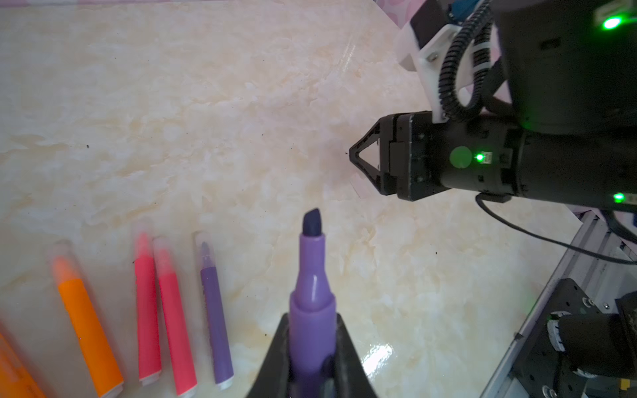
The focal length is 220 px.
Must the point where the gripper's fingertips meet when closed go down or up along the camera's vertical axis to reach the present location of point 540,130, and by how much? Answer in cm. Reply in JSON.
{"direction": "up", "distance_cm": 8.3}

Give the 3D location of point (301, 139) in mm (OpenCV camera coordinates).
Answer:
(-14, -84, 341)

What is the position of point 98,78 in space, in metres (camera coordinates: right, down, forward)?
(-0.281, -0.150, 0.297)

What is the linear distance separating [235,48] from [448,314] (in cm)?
50.0

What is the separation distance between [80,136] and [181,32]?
0.231m

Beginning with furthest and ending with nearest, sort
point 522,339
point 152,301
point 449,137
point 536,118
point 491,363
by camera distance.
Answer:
point 522,339 → point 491,363 → point 152,301 → point 449,137 → point 536,118

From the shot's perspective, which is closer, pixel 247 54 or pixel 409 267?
pixel 409 267

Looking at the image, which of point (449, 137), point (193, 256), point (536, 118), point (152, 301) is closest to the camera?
point (536, 118)

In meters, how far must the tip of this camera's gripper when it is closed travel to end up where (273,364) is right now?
0.038

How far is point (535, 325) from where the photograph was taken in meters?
0.305

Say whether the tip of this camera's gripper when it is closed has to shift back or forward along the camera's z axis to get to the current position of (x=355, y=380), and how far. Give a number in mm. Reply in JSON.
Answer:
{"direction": "back", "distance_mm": 40}

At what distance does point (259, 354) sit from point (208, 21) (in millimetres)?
494

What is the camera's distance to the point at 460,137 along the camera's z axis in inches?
6.50

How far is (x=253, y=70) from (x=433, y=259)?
39.4cm

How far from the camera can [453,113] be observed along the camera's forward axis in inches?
6.07

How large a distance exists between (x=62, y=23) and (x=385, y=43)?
583mm

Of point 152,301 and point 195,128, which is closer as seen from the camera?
point 152,301

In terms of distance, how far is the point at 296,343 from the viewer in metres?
0.062

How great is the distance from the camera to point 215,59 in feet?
1.197

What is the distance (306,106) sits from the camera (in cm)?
37.4

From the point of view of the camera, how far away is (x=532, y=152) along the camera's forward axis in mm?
131

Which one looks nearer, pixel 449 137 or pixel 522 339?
pixel 449 137

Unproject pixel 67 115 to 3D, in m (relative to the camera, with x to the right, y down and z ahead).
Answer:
(-0.289, -0.092, 0.265)

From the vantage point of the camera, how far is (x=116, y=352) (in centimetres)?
19.1

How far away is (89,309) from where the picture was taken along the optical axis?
192 mm

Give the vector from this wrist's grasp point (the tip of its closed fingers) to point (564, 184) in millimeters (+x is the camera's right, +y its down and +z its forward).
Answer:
(140, -58, 28)

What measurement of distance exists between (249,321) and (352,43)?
1.749ft
